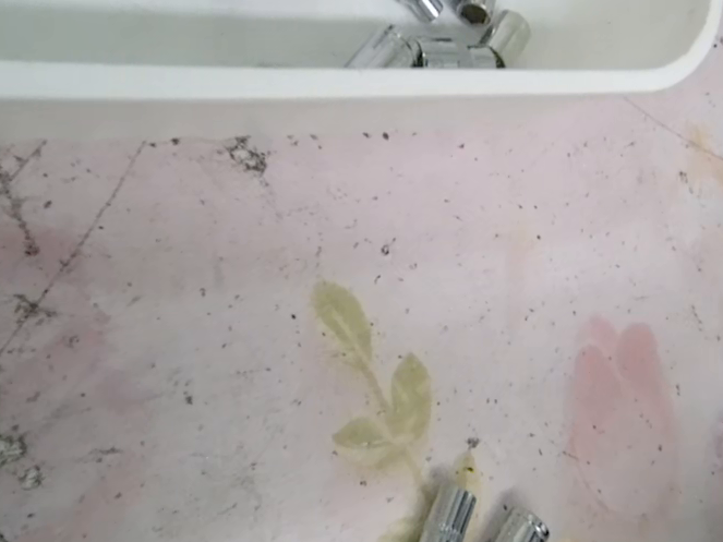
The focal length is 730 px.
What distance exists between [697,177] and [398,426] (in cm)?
17.1

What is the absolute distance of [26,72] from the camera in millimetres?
125

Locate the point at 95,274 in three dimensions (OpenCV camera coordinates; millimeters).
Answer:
(-64, 1, 190)

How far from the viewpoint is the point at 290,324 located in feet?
0.683

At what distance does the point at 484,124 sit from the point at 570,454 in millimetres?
109

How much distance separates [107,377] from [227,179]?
58mm

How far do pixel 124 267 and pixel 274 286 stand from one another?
0.127ft

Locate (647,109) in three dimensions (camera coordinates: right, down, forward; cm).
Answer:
(11.7, -6.2, 28.8)

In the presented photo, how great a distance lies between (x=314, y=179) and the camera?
21.9 cm

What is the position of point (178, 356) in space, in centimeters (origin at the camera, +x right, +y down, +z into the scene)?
(-4.6, 2.0, 19.5)

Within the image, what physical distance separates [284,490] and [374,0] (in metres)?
0.143

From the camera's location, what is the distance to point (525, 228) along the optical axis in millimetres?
250

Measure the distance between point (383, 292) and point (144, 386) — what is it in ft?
0.234

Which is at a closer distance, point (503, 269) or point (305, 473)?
point (305, 473)

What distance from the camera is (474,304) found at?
235 millimetres

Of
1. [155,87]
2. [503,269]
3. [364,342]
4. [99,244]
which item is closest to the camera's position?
[155,87]

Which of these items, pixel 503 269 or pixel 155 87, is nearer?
pixel 155 87

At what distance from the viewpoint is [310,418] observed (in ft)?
0.676

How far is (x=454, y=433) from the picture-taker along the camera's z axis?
8.81 inches

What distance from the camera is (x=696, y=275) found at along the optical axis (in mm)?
284

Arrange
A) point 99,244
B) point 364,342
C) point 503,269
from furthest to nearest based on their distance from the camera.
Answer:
point 503,269 > point 364,342 > point 99,244

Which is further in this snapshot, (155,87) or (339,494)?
(339,494)

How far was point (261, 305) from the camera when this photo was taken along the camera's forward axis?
206mm
